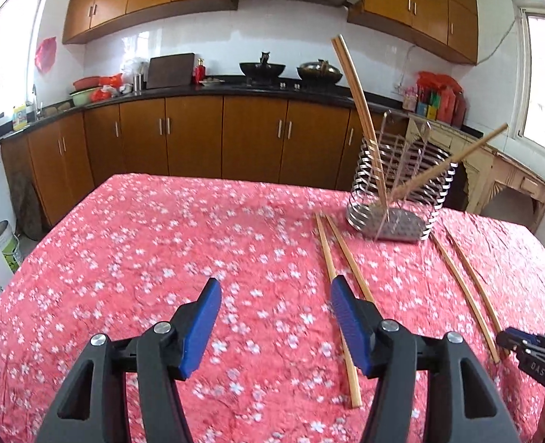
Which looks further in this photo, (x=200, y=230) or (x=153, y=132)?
(x=153, y=132)

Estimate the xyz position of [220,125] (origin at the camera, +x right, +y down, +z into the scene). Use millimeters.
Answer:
(-315, -573, 1293)

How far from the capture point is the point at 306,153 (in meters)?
1.385

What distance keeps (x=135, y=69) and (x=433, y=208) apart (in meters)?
2.229

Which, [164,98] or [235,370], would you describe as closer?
[235,370]

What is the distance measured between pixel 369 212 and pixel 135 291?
308 millimetres

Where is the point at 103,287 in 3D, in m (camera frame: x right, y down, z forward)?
(-0.173, 0.067, 0.184)

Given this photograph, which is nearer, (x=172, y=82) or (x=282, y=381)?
(x=282, y=381)

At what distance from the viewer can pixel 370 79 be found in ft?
5.100

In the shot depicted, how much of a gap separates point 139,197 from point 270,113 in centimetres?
110.8

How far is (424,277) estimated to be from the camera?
24.0cm

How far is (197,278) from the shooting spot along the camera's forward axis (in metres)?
0.217

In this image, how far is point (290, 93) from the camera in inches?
46.65

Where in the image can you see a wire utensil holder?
[402,165]

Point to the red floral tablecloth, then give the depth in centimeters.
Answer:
[164,241], 25.7 centimeters

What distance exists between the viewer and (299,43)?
1431 mm

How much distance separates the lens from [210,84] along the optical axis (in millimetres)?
1439

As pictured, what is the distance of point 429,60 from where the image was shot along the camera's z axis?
1365 mm

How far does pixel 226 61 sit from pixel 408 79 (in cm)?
156.2
